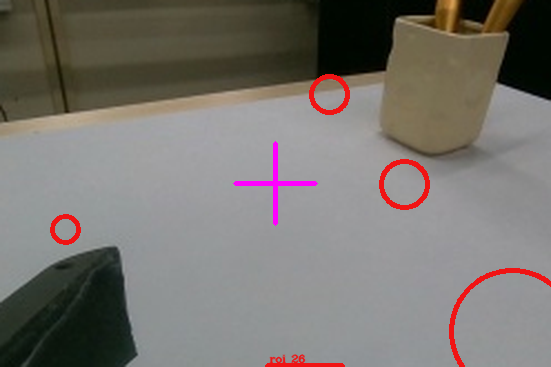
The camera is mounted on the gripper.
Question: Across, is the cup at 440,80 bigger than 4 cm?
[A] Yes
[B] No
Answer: [A]

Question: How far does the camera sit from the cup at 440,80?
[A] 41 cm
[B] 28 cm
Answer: [A]

